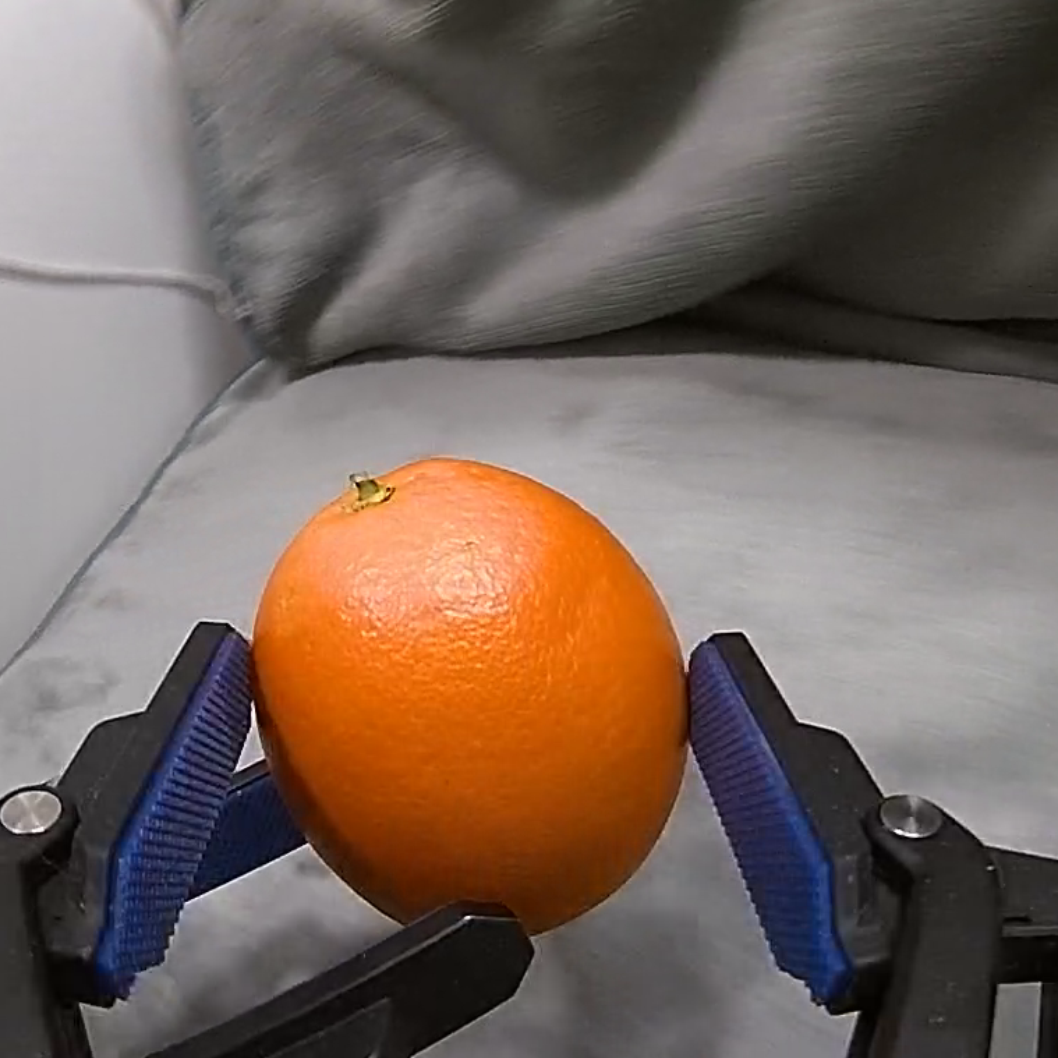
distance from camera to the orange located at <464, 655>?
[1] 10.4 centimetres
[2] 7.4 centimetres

1

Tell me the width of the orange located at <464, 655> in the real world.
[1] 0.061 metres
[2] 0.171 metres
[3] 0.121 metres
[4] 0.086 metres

1

